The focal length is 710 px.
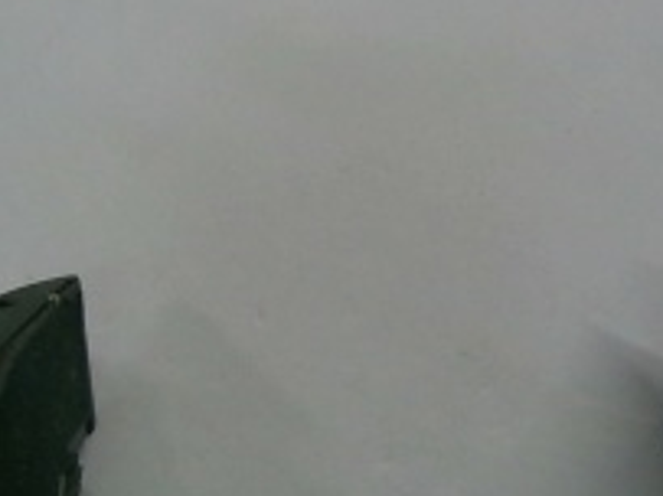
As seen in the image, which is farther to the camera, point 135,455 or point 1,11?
point 1,11

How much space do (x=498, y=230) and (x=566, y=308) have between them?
0.018 metres

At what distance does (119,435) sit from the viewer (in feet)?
0.353

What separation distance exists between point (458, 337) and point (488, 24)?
74 millimetres

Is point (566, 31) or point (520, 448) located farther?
point (566, 31)

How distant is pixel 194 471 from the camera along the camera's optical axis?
10.6cm

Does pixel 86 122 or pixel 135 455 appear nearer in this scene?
pixel 135 455

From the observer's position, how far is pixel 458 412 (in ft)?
0.367

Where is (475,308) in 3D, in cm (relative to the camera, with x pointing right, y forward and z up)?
(2.4, 12.1, -1.0)

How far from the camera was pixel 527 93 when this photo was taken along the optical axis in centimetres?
14.6

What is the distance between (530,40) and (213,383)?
0.098m

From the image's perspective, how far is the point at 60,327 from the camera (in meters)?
0.083

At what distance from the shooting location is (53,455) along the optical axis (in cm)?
7.9

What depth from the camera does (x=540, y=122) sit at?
0.142m

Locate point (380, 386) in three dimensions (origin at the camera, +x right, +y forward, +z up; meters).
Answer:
(0.008, 0.114, -0.022)

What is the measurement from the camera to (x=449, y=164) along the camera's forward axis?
136 millimetres

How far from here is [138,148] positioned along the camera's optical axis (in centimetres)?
13.5

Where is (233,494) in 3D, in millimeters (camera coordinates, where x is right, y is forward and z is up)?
(-15, 104, -37)

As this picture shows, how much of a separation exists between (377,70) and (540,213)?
0.045 meters

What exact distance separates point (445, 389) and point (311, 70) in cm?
7.1

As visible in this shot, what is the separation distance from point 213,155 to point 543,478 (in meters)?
0.081
